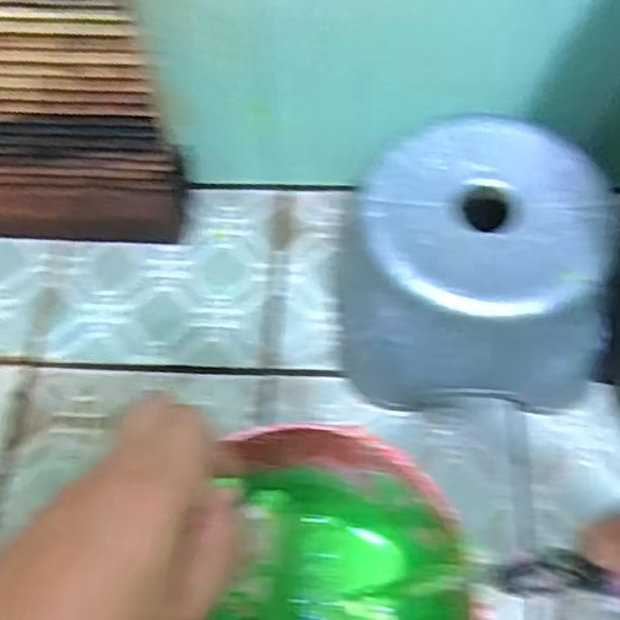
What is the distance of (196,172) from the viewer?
0.708 metres

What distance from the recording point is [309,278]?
0.695 m

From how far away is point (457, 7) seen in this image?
0.581 metres

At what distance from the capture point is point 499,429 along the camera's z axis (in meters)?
0.605

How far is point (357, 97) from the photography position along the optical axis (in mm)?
657

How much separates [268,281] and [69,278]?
0.605 ft

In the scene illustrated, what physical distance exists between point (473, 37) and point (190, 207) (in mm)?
300

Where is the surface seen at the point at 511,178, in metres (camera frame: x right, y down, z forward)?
(0.153, -0.100, 0.577)

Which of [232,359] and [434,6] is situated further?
[232,359]

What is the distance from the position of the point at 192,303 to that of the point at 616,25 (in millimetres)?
408

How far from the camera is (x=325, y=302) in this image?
681 mm

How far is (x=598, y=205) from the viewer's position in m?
0.549

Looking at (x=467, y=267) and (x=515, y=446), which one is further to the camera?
(x=515, y=446)

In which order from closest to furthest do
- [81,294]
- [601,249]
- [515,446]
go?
[601,249], [515,446], [81,294]

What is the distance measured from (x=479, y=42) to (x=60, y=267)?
418mm

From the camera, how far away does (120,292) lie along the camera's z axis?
69.4cm

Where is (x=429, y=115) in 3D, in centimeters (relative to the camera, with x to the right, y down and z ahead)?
(10.4, -16.9, 66.1)

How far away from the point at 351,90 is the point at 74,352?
1.072ft

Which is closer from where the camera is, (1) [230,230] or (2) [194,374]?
(2) [194,374]

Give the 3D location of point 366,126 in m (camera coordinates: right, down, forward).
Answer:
(0.051, -0.164, 0.680)

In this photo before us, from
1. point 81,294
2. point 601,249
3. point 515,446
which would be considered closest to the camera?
point 601,249

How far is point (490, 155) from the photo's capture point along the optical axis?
1.952ft

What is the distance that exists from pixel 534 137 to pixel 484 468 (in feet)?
0.873
